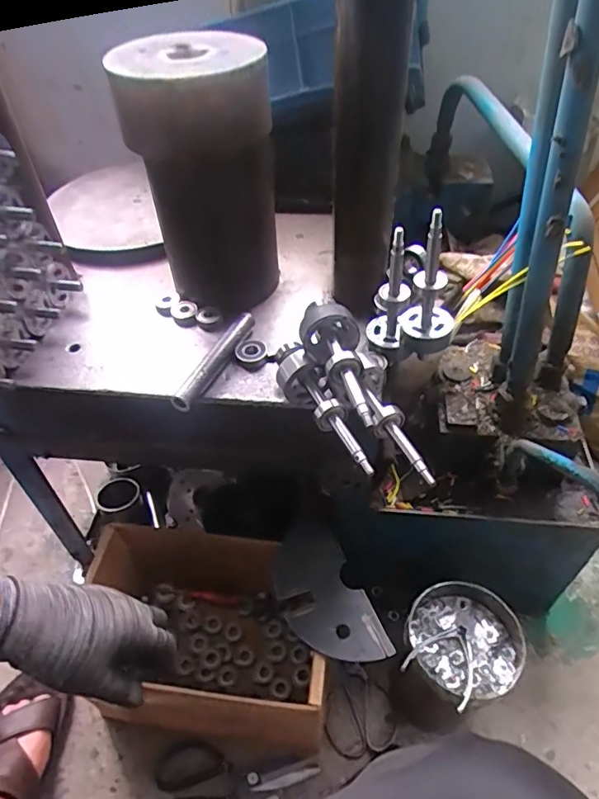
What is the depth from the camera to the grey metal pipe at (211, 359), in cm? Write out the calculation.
Opposite edges: (252, 315), (177, 409)
Actual size across the line of sight ~ 12.6 cm
Apparent size = sqrt((252 - 177)**2 + (409 - 315)**2) = 120 px
Focal length ~ 530 px
Distance from the camera = focal length * actual size / apparent size = 530 * 12.6 / 120 = 55.6 cm
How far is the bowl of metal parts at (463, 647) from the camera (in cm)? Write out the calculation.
Opposite edges: (460, 581), (460, 714)
Actual size across the line of sight ~ 15.3 cm
Apparent size = 714 - 581 = 133 px
Distance from the camera = focal length * actual size / apparent size = 530 * 15.3 / 133 = 61.0 cm
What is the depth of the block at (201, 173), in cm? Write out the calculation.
Opposite edges: (203, 30), (222, 315)
Actual size across the line of sight ~ 29.7 cm
Apparent size = sqrt((222 - 203)**2 + (315 - 30)**2) = 286 px
Distance from the camera = focal length * actual size / apparent size = 530 * 29.7 / 286 = 55.0 cm
